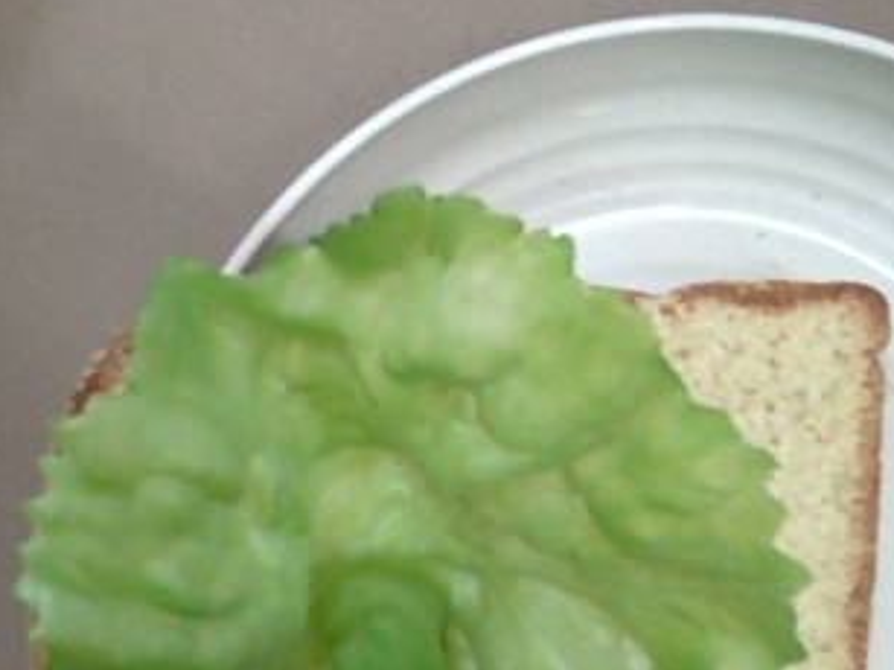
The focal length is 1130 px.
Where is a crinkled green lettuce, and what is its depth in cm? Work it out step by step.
Pixel: (400, 540)
Opposite edges: (32, 535), (800, 657)
Size in the image = sqrt((800 - 32)^2 + (657 - 535)^2) = 778 px
True size ≈ 10.5 cm
Depth = focal length * true size / size in the image = 1130 * 10.5 / 778 = 15.3 cm
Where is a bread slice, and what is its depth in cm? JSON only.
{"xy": [781, 353], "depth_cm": 19.5}
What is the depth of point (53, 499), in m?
0.15
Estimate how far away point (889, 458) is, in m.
0.21
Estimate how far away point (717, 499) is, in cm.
15.9
